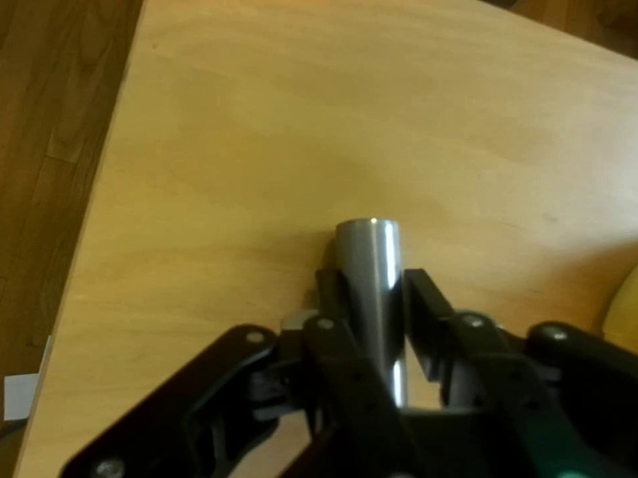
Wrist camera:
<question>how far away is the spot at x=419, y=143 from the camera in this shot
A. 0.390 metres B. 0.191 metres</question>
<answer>B</answer>
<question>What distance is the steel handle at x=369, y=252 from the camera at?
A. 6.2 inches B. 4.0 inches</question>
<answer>A</answer>
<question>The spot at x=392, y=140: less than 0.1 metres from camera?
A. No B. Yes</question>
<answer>A</answer>
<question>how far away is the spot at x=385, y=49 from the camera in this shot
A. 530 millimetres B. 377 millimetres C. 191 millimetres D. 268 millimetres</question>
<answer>C</answer>
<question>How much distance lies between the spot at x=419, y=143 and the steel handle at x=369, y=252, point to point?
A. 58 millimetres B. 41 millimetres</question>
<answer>A</answer>
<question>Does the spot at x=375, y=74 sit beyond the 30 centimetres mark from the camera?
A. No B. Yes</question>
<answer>A</answer>
